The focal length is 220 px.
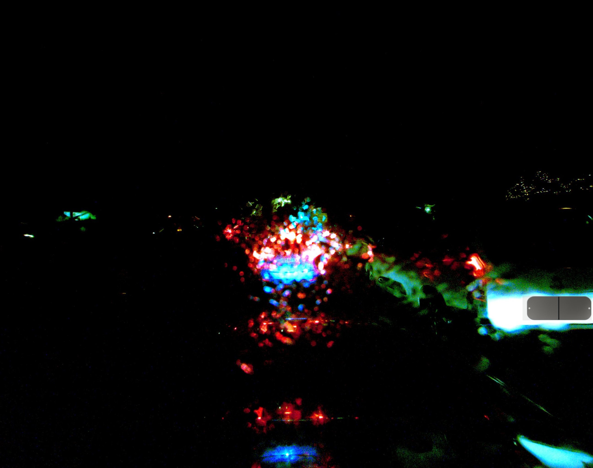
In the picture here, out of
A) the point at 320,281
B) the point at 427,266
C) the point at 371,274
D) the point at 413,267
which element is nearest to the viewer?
the point at 427,266

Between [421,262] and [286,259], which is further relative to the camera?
[286,259]

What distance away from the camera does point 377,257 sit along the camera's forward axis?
18.1 ft

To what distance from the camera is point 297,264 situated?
557cm

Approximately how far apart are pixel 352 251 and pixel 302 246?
5.70 meters

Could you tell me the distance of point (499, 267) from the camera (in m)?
2.51

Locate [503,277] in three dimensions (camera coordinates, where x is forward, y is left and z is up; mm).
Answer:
(2471, -2259, -496)

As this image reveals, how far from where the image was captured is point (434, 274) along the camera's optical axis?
311 cm

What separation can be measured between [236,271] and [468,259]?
8404mm

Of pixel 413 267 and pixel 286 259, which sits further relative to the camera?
pixel 286 259

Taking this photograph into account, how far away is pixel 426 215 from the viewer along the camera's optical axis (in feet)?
11.7

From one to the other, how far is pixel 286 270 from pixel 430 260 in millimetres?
3280

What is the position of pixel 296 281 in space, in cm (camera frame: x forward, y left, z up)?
(545, 11, -119)

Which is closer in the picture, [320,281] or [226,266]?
[320,281]

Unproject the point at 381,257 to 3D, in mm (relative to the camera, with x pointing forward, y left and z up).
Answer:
(5188, -1895, -576)

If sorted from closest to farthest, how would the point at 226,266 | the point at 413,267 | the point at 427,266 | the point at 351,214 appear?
the point at 427,266, the point at 413,267, the point at 226,266, the point at 351,214

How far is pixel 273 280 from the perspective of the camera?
18.2 ft

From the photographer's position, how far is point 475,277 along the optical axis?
2528 millimetres

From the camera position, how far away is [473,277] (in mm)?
2549

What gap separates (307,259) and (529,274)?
392 centimetres

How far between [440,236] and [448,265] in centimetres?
45

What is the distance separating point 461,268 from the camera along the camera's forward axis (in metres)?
2.63

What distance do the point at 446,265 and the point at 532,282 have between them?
2.66ft
